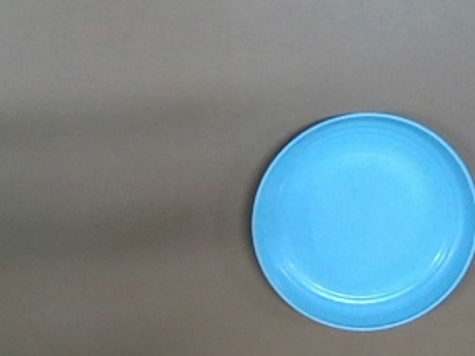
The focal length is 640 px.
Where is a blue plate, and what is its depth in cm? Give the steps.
Pixel: (368, 206)
Opposite edges: (365, 113), (365, 330)
Size in the image = 330 − 113 = 217 px
True size ≈ 19.6 cm
Distance = focal length × true size ÷ size in the image = 640 × 19.6 ÷ 217 = 57.8 cm
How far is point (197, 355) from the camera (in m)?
0.61
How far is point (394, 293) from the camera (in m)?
0.58
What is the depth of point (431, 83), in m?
0.56
